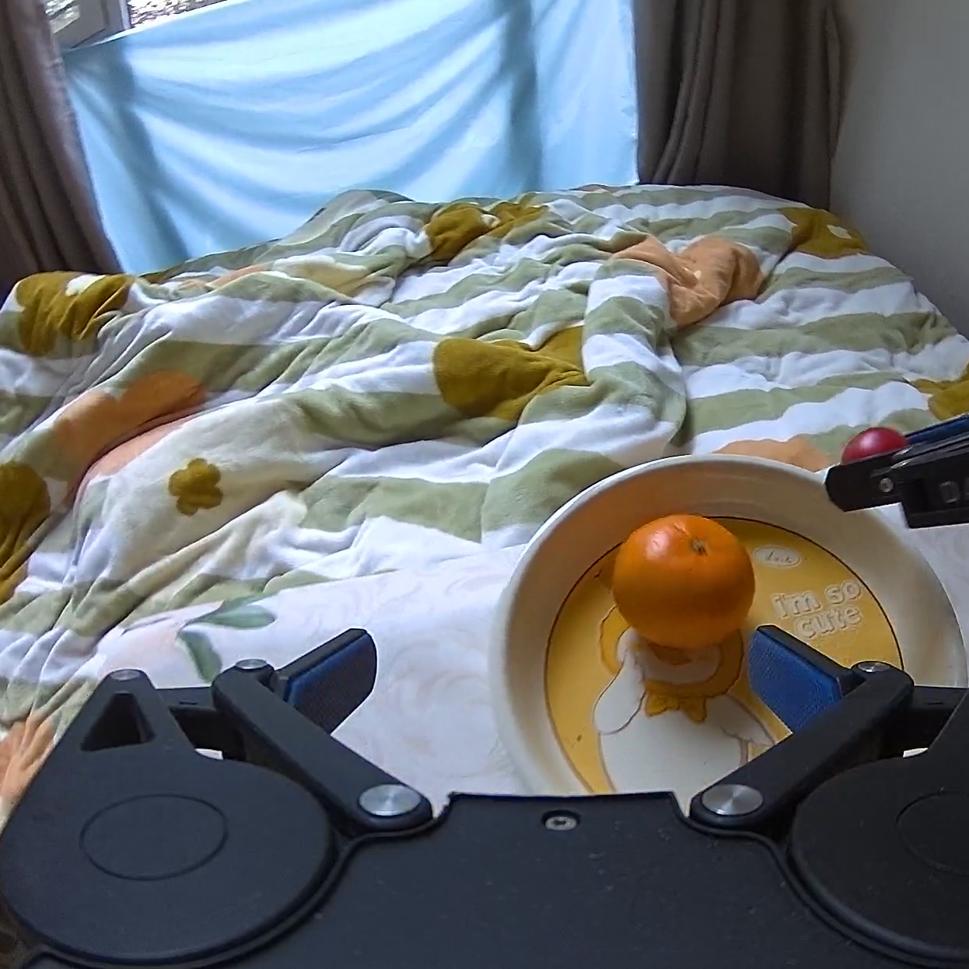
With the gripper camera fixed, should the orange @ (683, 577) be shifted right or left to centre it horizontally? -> Left.
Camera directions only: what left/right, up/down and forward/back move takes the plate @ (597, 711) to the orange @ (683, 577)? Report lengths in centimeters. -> Right by 3.1 cm, up by 5.6 cm, back by 1.1 cm.
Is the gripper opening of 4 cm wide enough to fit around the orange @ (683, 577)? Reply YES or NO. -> NO.
